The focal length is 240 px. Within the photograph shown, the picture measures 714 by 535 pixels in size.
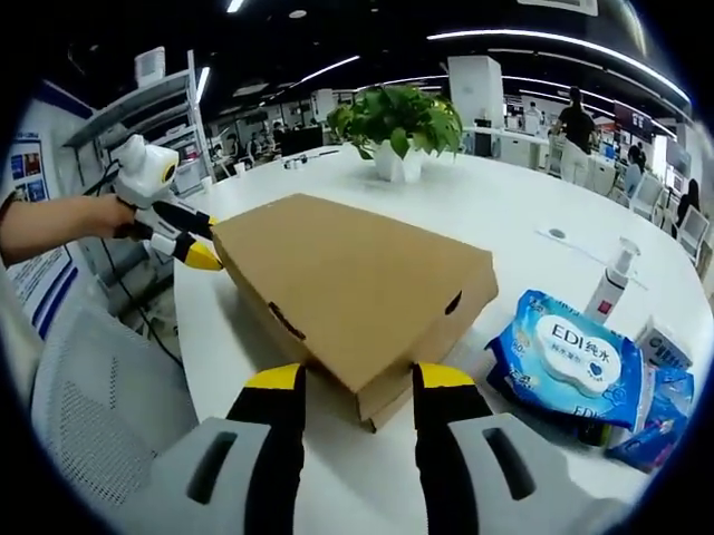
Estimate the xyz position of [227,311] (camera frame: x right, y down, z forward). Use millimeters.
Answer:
(-182, 67, 287)

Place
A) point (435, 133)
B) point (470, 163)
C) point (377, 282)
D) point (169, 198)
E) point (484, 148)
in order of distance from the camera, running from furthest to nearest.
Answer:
point (484, 148), point (470, 163), point (435, 133), point (169, 198), point (377, 282)

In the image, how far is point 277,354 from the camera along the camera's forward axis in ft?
0.73

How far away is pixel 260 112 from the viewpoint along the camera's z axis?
501.2 cm

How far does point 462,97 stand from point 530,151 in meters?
3.00

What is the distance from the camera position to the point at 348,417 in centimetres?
16.4

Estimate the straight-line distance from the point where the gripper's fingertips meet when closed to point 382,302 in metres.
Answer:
0.03

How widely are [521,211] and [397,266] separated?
1.470 ft

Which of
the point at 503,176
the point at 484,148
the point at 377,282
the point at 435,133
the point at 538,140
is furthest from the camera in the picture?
the point at 484,148

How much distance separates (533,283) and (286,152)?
3173 millimetres

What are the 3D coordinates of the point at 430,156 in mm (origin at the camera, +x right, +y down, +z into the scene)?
(313, -467, 919)

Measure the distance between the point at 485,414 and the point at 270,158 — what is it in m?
5.58

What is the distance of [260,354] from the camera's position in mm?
225

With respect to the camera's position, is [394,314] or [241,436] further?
[394,314]

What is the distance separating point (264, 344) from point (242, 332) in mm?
41

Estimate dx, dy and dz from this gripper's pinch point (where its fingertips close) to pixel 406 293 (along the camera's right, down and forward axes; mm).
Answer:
(17, -38, 5)

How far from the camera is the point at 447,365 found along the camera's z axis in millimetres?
191

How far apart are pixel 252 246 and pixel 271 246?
21 millimetres

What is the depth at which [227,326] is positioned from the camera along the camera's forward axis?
0.26m

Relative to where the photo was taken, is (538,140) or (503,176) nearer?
(503,176)

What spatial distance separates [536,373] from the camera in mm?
125

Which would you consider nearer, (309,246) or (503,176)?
(309,246)

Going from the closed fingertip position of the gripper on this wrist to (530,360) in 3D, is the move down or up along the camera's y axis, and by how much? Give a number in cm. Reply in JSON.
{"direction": "down", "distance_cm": 2.1}

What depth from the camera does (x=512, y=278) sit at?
26.8 centimetres

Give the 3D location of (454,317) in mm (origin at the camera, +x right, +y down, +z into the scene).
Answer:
(59, 33, 133)

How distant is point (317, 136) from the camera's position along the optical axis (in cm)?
262.1

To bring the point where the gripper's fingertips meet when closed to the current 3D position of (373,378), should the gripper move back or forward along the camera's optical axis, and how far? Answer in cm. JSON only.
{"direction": "back", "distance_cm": 3.5}
